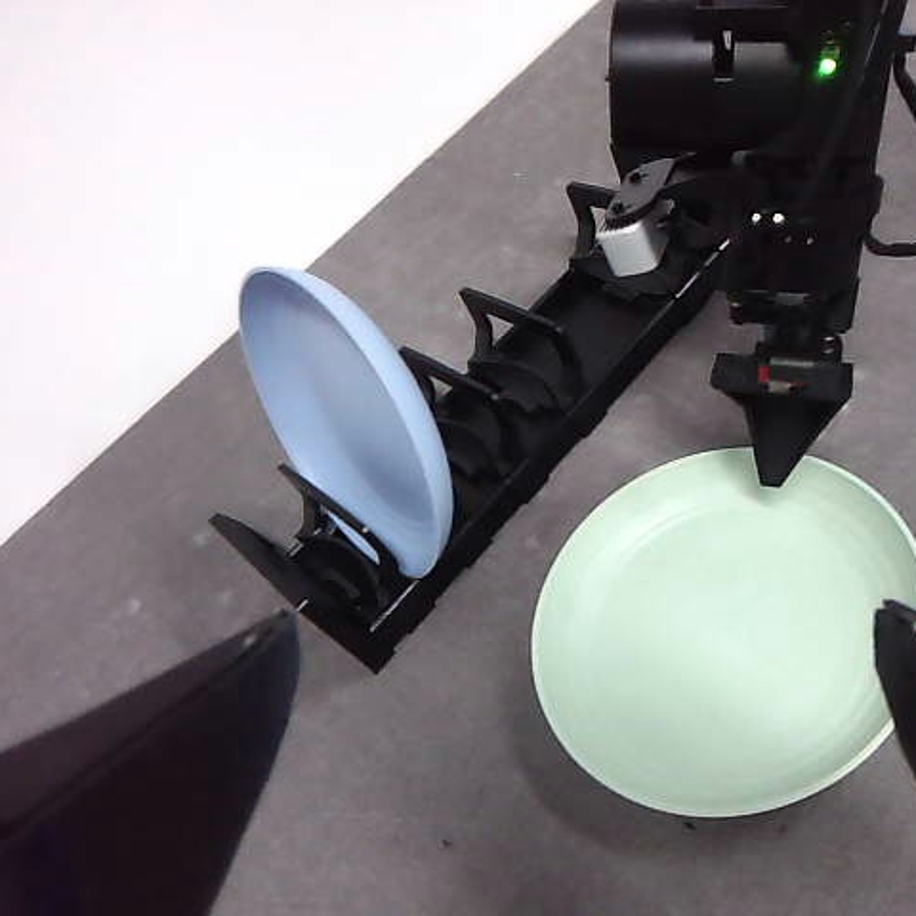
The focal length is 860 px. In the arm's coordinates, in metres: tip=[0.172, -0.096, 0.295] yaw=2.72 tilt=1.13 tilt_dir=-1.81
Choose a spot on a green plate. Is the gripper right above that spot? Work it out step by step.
Green plate: pixel (728, 649)
Going straight down, the gripper lands: below the image
Error right in the image ≈ -0.036 m
Error up in the image ≈ 0.155 m
Image right, in the arm's axes = (cos(yaw), sin(yaw)) = (cos(2.72), sin(2.72)) = (-0.912, 0.409)
Image up, in the arm's axes = (-sin(yaw), cos(yaw)) = (-0.409, -0.912)
Move = error right × image right + error up × image up = -0.036 × (-0.912, 0.409) + 0.155 × (-0.409, -0.912) = (-0.031, -0.156) m
New position = tip + move = (0.172, -0.096) + (-0.031, -0.156) = (0.141, -0.252) m
Distance to move = √((-0.031)² + (-0.156)²) = 0.159 m
Lined up (within 0.02 m)? 0.159 ≥ 0.02, so no
